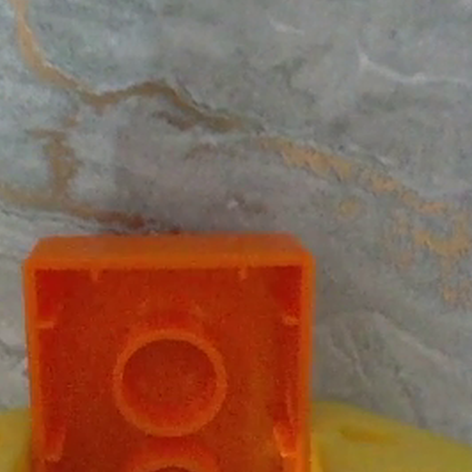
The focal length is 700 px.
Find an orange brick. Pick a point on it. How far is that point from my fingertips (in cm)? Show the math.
Where the fingertips would meet: pixel (169, 437), depth ≈ 9.3 cm
Orange brick: pixel (169, 341), depth ≈ 8.0 cm
Ahead = object depth - fingertip depth = 8.0 - 9.3 = -1.3 cm
Right of the fingertips ≈ 0.0 cm
Down from the fingertips ≈ -1.6 cm
Straight-line distance = √(ahead² + right² + down²) = √((-1.3)² + 0.0² + (-1.6)²) = 2.1 cm
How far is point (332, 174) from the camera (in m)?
0.088
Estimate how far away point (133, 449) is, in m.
0.082
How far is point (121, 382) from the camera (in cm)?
7.7
